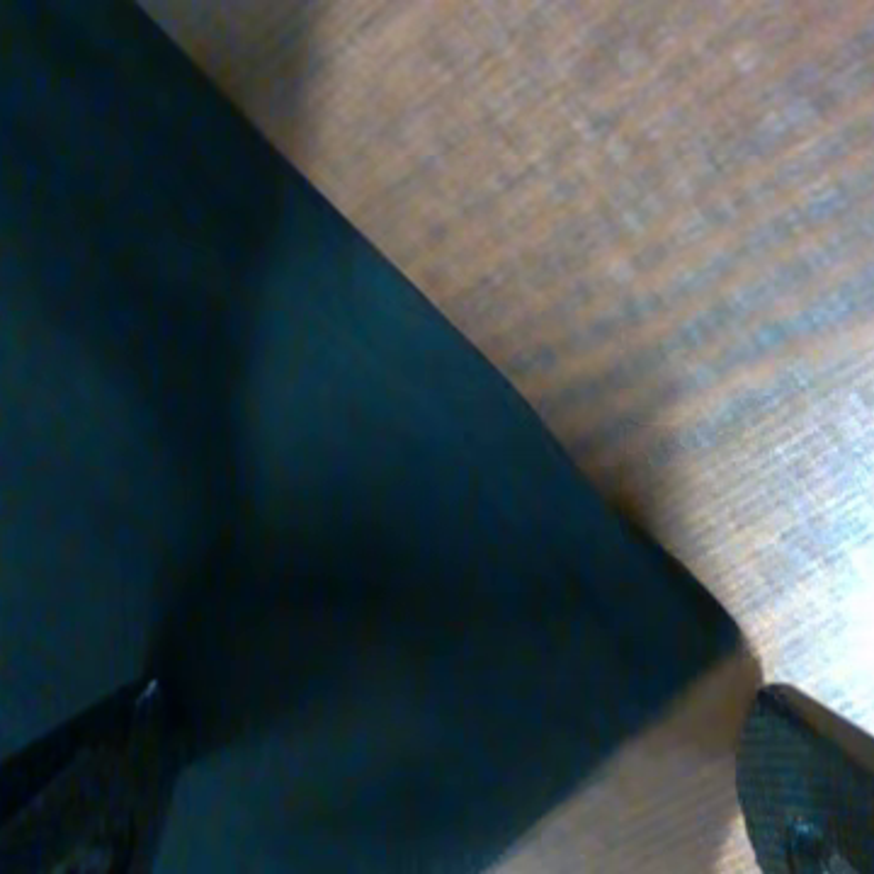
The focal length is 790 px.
Prompt: how far to the dark fabric at <88, 401> from gripper tips in each direction
Response: 5.0 cm left, 3.1 cm up, 2.6 cm forward

